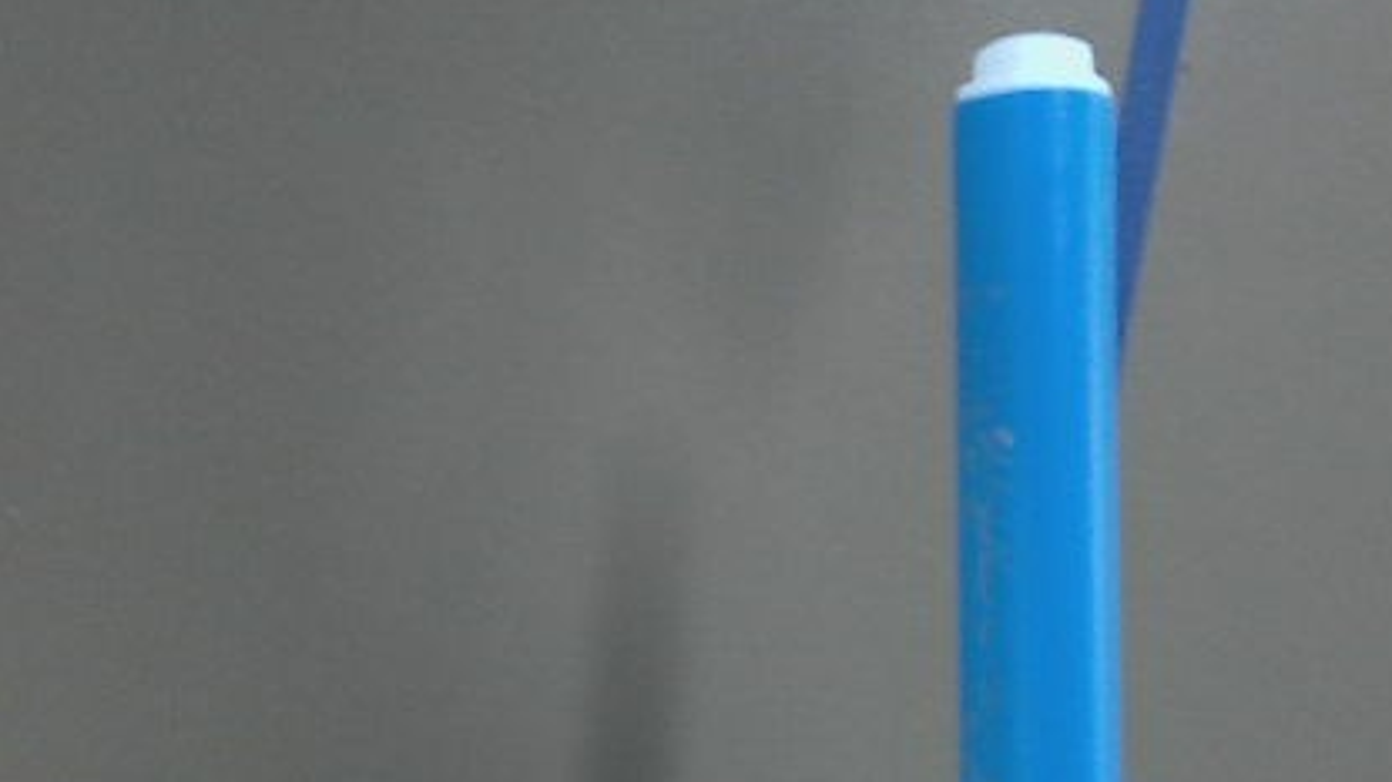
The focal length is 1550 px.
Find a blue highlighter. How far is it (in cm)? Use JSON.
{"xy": [1041, 575], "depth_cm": 13.3}
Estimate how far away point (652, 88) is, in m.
0.288
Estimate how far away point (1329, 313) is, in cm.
30.5
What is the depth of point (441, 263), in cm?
28.3
